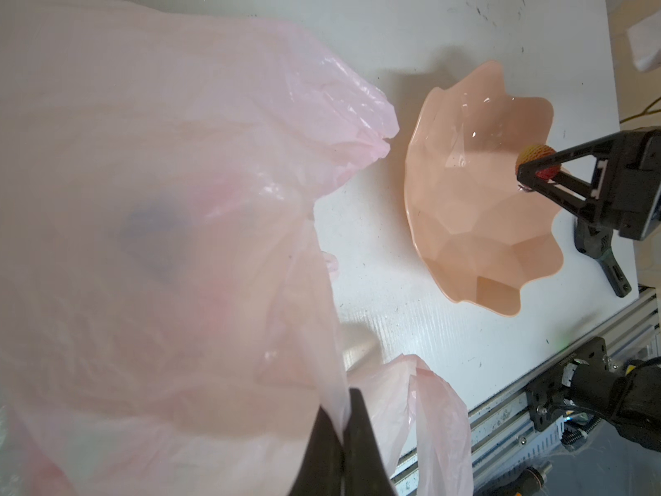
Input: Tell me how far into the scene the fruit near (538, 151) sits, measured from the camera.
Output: 27.2 centimetres
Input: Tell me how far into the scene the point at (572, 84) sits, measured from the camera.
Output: 42.8 centimetres
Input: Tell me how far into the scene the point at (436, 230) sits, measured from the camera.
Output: 33.0 centimetres
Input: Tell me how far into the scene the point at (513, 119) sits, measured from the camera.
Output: 33.7 centimetres
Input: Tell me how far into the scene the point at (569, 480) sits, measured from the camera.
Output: 42.4 centimetres
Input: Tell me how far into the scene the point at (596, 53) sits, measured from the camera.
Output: 45.0 centimetres
